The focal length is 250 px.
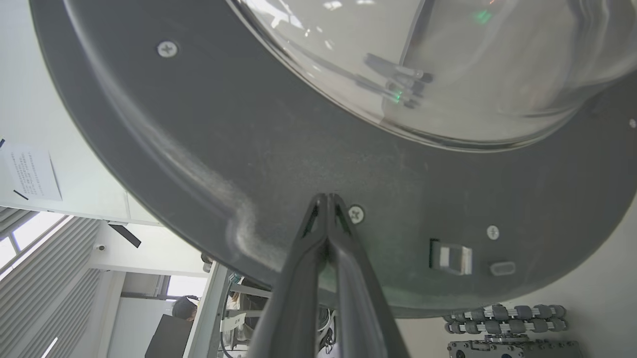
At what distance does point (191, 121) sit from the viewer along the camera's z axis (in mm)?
102

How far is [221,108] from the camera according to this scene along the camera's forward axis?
0.349 feet
